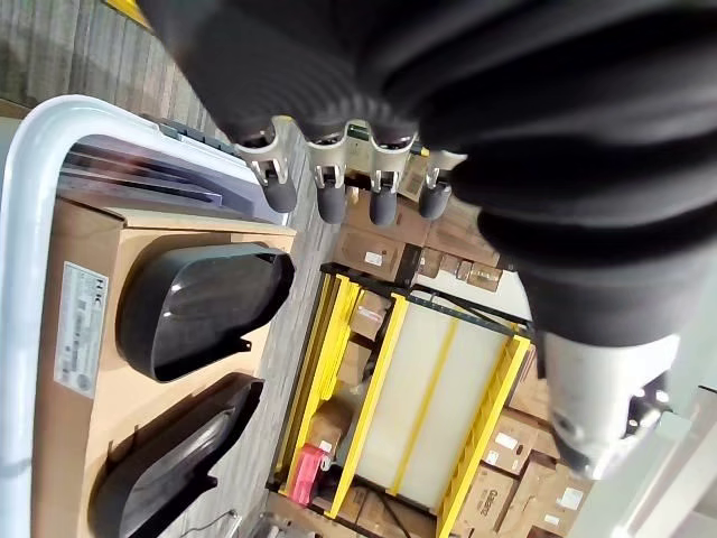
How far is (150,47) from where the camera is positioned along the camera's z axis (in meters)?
0.82

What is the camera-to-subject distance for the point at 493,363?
2467mm

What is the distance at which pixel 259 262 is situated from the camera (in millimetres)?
516

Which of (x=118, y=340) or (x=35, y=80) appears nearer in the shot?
(x=118, y=340)

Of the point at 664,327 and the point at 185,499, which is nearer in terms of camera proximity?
the point at 664,327

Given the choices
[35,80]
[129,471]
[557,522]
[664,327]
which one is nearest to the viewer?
[664,327]

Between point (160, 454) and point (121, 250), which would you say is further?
point (160, 454)

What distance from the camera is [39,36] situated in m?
0.61

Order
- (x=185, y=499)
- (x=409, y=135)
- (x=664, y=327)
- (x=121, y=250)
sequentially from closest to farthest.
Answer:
(x=664, y=327), (x=409, y=135), (x=121, y=250), (x=185, y=499)

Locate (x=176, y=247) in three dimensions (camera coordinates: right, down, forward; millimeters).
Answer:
(-210, -49, 390)

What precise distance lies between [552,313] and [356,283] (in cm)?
203.2

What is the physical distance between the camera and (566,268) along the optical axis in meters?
0.06

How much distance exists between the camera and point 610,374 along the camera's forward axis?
7.1 centimetres

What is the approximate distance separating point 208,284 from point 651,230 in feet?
1.49

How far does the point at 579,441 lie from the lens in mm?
87

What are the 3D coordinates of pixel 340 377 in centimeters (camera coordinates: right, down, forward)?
(-16.8, 57.8, 233.8)

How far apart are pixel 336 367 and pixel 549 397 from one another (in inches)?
91.57

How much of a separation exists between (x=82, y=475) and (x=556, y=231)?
49.9 centimetres

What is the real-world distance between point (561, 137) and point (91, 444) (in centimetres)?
48.1

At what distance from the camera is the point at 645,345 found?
6.5 cm

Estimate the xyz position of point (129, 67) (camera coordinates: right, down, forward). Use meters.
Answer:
(-0.535, -0.508, 0.791)

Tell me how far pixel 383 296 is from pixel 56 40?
1.70m

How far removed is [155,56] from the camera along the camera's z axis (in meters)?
0.84
